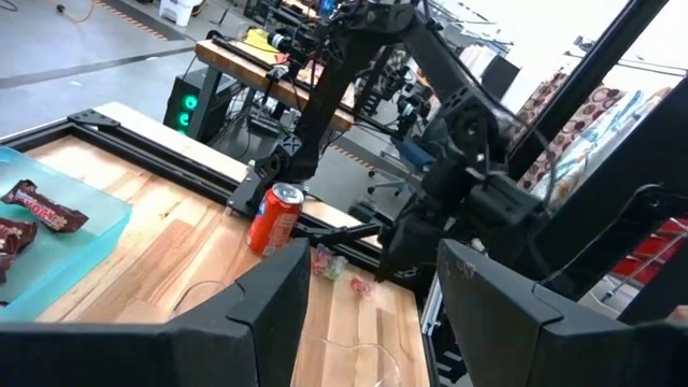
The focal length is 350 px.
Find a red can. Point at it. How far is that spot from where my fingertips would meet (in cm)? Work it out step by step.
Where the fingertips would meet: pixel (378, 257), depth ≈ 11.0 cm
Red can: pixel (275, 218), depth ≈ 57.1 cm
Ahead = object depth − fingertip depth = 57.1 − 11.0 = 46.1 cm
Right of the fingertips ≈ -12.5 cm
Down from the fingertips ≈ 1.8 cm
Distance = √(ahead² + right² + down²) = √(46.1² + (-12.5)² + 1.8²) = 47.8 cm
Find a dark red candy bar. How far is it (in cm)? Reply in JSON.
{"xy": [62, 219], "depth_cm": 44.8}
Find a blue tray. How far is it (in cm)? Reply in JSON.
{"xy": [41, 263], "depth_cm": 41.1}
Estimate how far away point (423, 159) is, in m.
3.143
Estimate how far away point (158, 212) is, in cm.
57.7
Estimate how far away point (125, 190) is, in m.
0.577
